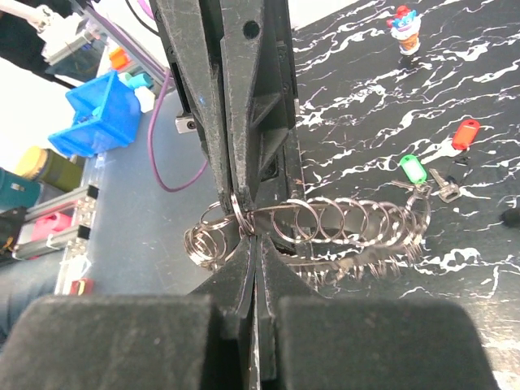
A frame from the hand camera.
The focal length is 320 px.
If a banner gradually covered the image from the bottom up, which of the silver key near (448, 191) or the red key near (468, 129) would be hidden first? the silver key
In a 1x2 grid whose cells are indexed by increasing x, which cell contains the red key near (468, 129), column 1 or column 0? column 1
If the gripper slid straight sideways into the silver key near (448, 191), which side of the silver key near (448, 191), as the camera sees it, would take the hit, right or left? left
